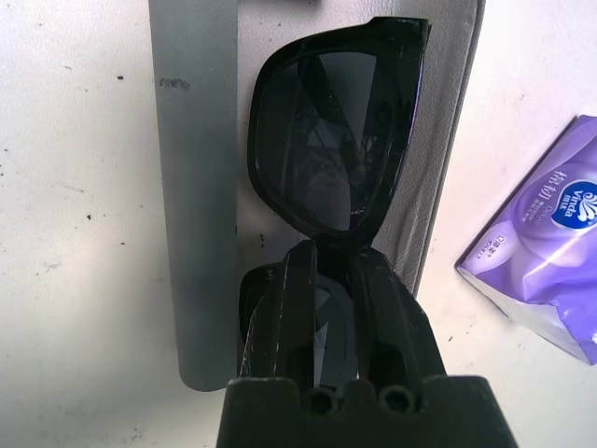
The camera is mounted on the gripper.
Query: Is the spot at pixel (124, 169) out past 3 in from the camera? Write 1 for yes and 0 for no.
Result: 1
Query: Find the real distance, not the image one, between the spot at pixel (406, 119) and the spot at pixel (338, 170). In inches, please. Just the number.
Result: 1
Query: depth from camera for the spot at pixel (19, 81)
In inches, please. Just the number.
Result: 4
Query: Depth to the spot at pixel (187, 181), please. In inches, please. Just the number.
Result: 4
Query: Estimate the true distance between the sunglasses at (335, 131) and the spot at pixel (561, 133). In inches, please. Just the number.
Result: 8
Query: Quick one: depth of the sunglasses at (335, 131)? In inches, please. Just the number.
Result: 4
